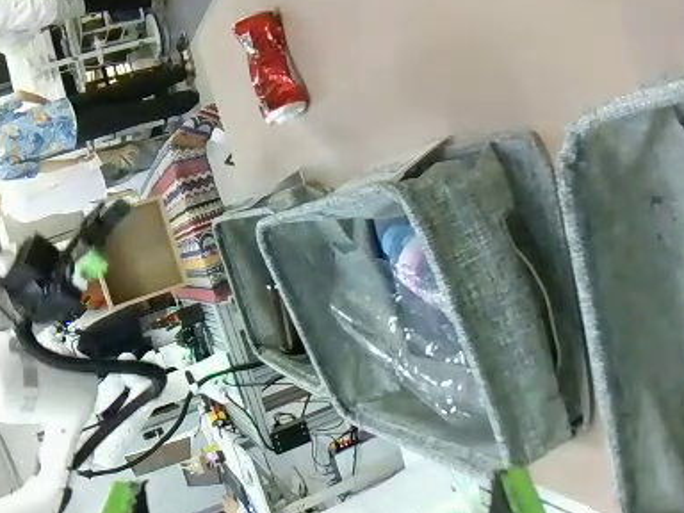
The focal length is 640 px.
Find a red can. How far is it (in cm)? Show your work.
Location: (269, 66)
Edges: (250, 74), (293, 59)
Span in the image = sqrt((293 - 250)**2 + (74 - 59)**2) = 46 px
Actual span ~ 5.0 cm
Depth = focal length * actual span / span in the image = 640 * 5.0 / 46 = 69.6 cm
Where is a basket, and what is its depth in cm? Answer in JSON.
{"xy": [665, 239], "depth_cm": 29.5}
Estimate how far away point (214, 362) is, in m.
2.36
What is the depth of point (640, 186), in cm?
28.7
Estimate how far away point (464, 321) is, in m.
0.37
